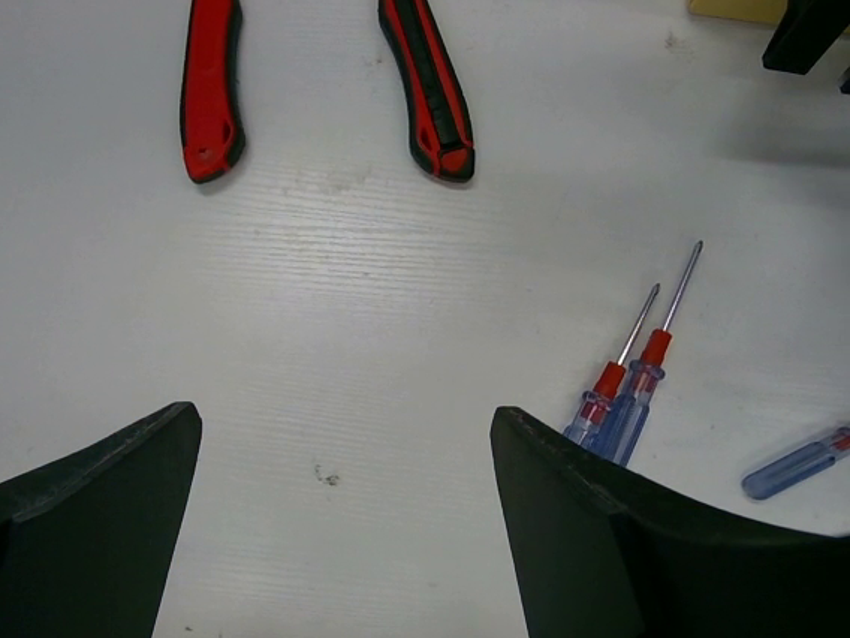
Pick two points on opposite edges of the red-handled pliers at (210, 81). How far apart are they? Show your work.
True span ≈ 3.4 cm
Opposite edges: (183, 83), (237, 81)
Apparent span = √((237 − 183)² + (83 − 81)²) = 54 px
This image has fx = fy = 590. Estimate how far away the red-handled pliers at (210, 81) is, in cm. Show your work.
Depth = focal length × true span ÷ apparent span = 590 × 3.4 ÷ 54 = 37.1 cm
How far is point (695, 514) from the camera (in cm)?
7.9
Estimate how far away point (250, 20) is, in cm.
39.4
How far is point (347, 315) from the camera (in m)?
0.370
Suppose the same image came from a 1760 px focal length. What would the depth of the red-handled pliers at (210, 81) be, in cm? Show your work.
Depth = focal length × true span ÷ apparent span = 1760 × 3.4 ÷ 54 = 110.8 cm
